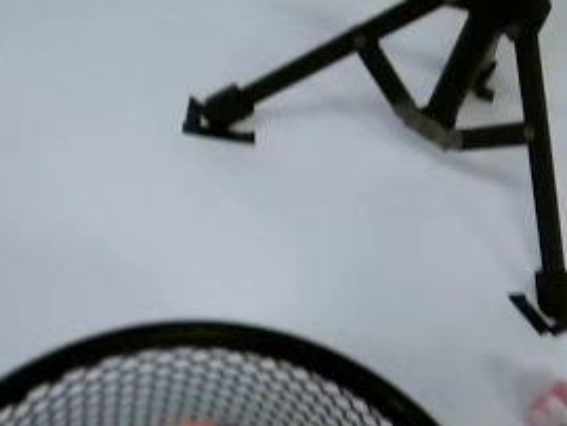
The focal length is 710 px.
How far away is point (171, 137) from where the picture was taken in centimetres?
31.3

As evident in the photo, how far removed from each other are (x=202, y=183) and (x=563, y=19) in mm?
214

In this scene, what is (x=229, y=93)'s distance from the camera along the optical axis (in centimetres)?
31.4

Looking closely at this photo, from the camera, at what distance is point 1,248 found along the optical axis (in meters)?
0.250

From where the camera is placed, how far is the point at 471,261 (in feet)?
0.981

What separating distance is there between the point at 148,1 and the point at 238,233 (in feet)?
0.536

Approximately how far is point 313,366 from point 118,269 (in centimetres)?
14.9

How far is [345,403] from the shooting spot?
0.122 m

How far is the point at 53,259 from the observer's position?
25.1 cm

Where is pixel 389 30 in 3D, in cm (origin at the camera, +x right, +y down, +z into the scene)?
(4.2, -7.2, 28.8)

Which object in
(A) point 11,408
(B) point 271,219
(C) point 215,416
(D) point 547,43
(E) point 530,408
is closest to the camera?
(A) point 11,408

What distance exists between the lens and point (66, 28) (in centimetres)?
34.9

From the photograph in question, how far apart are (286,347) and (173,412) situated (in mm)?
28

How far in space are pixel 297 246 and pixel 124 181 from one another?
7.3 centimetres

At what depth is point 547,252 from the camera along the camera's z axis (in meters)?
0.278

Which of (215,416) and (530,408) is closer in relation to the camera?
(215,416)

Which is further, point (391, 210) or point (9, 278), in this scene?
point (391, 210)

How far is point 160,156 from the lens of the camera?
30.2 cm

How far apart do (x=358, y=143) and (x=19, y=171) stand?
150mm

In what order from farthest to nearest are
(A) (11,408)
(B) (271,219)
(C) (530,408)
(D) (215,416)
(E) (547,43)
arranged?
(E) (547,43)
(B) (271,219)
(C) (530,408)
(D) (215,416)
(A) (11,408)

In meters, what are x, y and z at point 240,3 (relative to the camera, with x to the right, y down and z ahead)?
(-0.023, -0.114, 0.402)

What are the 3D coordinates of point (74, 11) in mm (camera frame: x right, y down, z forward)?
(-101, -97, 361)

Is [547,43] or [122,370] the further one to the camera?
[547,43]
